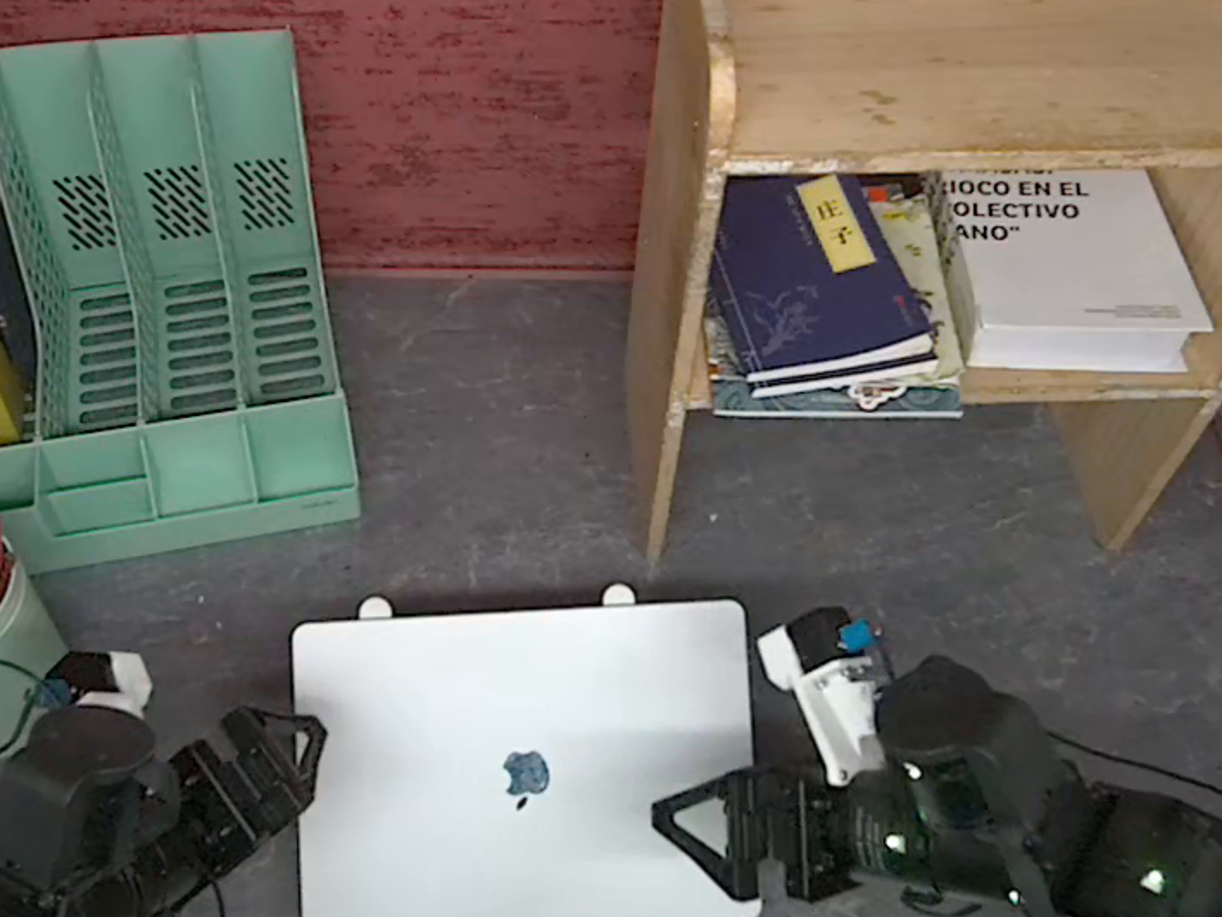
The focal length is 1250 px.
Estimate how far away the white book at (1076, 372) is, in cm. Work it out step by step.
Edge pixels: (969, 372), (1183, 372)
Physical span: about 15.3 cm
Span in the image = 1183 - 969 = 214 px
Depth = focal length * physical span / span in the image = 1250 * 15.3 / 214 = 89.4 cm
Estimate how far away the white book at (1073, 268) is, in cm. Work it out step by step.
Edge pixels: (951, 268), (1195, 268)
Physical span: about 17.4 cm
Span in the image = 1195 - 951 = 244 px
Depth = focal length * physical span / span in the image = 1250 * 17.4 / 244 = 89.1 cm
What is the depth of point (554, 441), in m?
1.113
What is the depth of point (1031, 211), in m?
0.927
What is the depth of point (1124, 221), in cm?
91.7
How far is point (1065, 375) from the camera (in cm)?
88.0
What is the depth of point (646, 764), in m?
0.836
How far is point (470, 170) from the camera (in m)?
1.169
